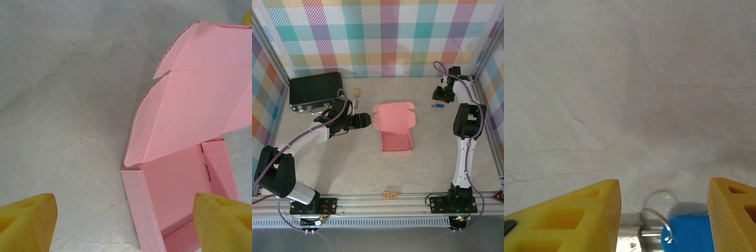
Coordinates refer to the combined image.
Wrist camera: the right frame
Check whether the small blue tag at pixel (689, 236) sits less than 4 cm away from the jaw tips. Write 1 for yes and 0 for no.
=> 1
